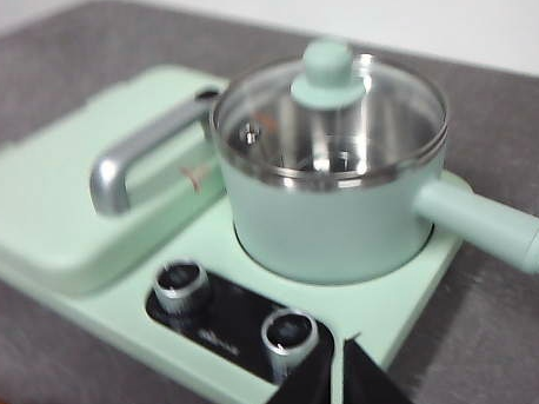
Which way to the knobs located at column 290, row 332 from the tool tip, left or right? Left.
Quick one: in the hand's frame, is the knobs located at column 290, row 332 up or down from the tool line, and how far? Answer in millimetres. Go 93 millimetres down.
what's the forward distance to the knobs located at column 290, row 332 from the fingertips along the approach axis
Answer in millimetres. 159 millimetres in the pointing direction.
